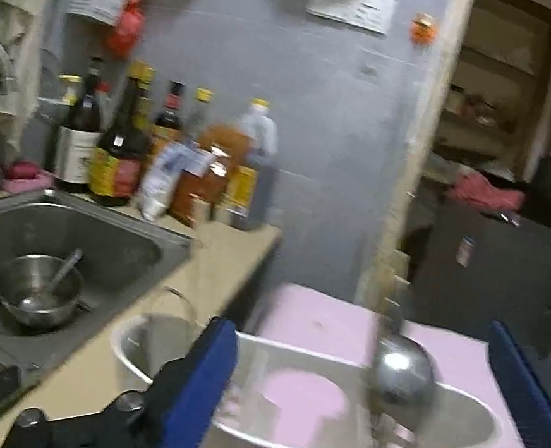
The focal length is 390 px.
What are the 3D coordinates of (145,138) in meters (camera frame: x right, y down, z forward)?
(-0.265, -0.166, 0.732)

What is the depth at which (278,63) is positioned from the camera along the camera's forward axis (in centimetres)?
77.9

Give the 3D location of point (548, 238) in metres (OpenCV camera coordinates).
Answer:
(0.918, 0.053, 1.084)

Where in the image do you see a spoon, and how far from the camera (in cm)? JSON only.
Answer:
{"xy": [67, 266], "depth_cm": 62.2}

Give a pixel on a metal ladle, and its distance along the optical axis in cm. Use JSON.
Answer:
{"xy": [399, 373], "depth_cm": 16.8}

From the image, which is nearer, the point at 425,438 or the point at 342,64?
the point at 425,438

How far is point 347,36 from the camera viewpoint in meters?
0.739

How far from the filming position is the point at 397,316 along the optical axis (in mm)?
191

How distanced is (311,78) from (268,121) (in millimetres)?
137

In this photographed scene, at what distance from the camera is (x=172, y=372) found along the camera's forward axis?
0.093 m

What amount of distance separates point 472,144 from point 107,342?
2.070 metres

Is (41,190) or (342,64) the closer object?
(41,190)

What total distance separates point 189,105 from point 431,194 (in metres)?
1.551

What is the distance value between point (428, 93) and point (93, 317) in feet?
2.399

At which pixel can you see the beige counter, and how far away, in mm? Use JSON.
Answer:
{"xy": [230, 261], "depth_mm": 610}

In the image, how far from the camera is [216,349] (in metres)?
0.106

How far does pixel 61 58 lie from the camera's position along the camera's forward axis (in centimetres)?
67.9

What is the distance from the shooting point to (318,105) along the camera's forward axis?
2.569 feet

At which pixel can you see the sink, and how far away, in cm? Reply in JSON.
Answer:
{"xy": [41, 237], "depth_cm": 62.5}

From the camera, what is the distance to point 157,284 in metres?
0.473

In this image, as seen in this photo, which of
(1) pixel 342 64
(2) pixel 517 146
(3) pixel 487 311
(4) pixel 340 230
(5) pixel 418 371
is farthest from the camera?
(2) pixel 517 146
